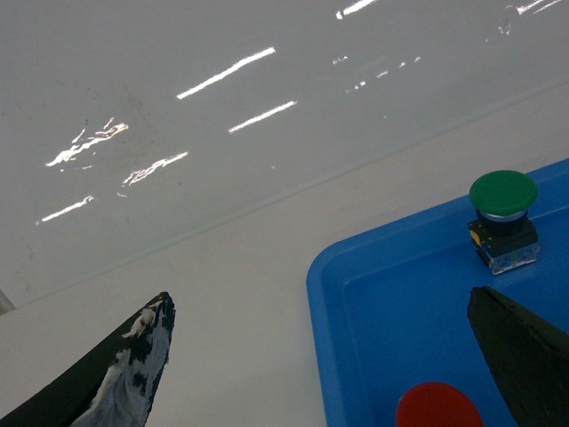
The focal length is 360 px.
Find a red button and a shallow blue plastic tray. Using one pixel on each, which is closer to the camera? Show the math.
Red button: pixel (431, 404), depth ≈ 16.4 cm
Shallow blue plastic tray: pixel (389, 286), depth ≈ 30.1 cm
Depths: 16.4 < 30.1
Closer: red button
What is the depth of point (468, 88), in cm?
41.1
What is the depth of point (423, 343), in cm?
25.8
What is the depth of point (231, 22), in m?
0.400
